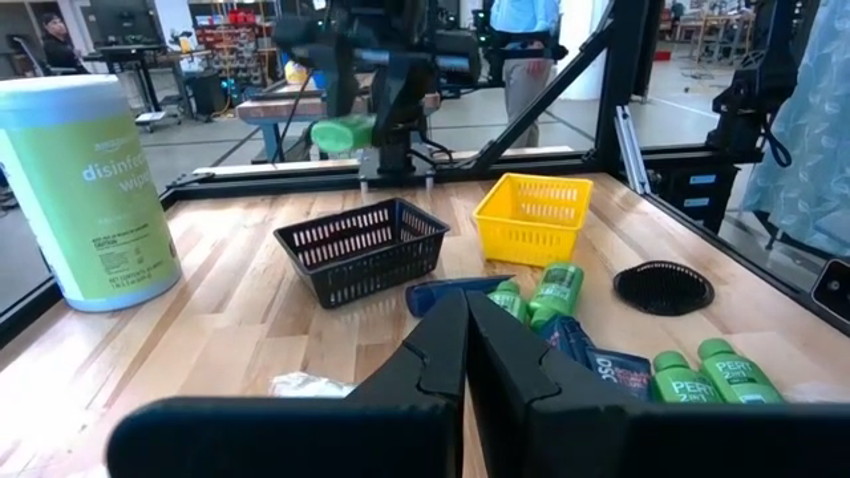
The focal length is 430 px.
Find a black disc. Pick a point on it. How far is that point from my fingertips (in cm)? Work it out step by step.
Where the fingertips would meet: pixel (467, 318), depth ≈ 11.0 cm
Black disc: pixel (662, 287), depth ≈ 41.6 cm
Ahead = object depth − fingertip depth = 41.6 − 11.0 = 30.6 cm
Right of the fingertips ≈ 21.8 cm
Down from the fingertips ≈ 2.4 cm
Total distance = √(ahead² + right² + down²) = √(30.6² + 21.8² + 2.4²) = 37.6 cm
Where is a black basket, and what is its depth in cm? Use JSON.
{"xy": [393, 254], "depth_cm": 42.6}
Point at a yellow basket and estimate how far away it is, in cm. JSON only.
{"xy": [533, 210], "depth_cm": 57.1}
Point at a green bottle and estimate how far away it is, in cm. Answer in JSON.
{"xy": [736, 376], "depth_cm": 28.2}
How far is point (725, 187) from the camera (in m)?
0.76
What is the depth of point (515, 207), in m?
0.58
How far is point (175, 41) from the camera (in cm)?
461.4
